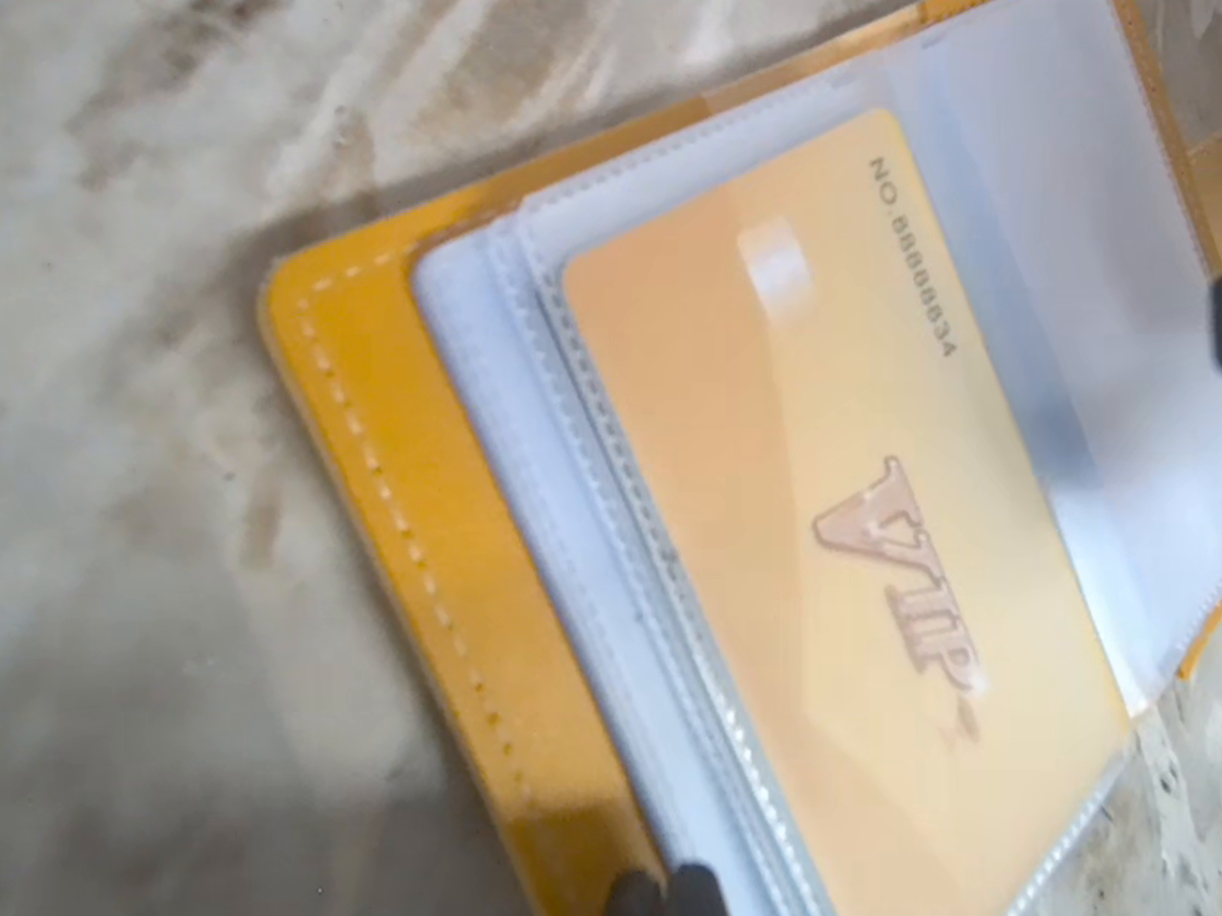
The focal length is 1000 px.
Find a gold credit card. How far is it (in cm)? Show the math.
Location: (772, 318)
Edges: (721, 186), (1023, 885)
Span in pixels = √((1023 - 721)² + (885 - 186)²) = 761 px
True span ≈ 8.6 cm
Distance from the camera = focal length × true span / span in pixels = 1000 × 8.6 / 761 = 11.3 cm
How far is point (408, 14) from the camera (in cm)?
10.3
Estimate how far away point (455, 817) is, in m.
0.093
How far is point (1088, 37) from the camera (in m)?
0.161
